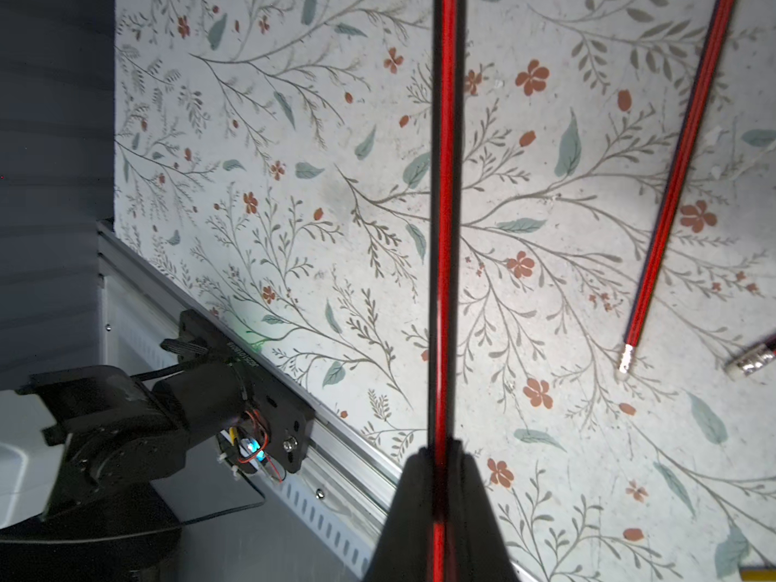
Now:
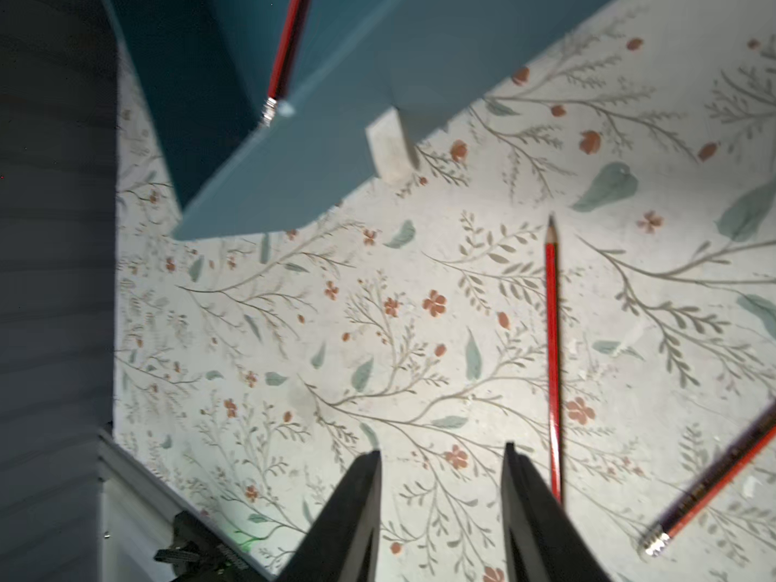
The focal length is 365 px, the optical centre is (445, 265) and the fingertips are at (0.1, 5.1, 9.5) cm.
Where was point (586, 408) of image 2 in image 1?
[707, 213]
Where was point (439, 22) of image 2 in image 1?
out of view
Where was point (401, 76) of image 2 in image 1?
out of view
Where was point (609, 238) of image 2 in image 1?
out of view
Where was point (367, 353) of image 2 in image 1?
[429, 142]
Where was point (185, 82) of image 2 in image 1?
out of view
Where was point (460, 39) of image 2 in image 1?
out of view
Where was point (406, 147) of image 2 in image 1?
out of view
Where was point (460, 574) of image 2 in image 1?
[498, 384]
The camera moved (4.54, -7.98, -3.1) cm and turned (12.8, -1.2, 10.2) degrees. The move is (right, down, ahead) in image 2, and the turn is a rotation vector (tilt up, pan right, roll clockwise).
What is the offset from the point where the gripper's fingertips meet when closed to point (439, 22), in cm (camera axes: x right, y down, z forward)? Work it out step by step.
Match in image 1: out of view, so can't triangulate
Estimated depth ≈ 10.1 cm
Right of the camera ≈ -0.1 cm
Down from the camera ≈ -6.3 cm
From the fingertips = (right, down, depth) - fingertips = (-0.1, -6.3, 10.1) - (0.1, 5.1, 9.5) = (-0.2, -11.4, 0.6) cm
Would the fingertips close on that exact spot? no
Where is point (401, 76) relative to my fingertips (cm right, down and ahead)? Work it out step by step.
Match in image 1: out of view, so can't triangulate
Estimated depth ≈ 11.6 cm
Right of the camera ≈ -1.4 cm
Down from the camera ≈ -5.6 cm
From the fingertips = (right, down, depth) - fingertips = (-1.4, -5.6, 11.6) - (0.1, 5.1, 9.5) = (-1.5, -10.7, 2.1) cm
Would the fingertips close on that exact spot? no
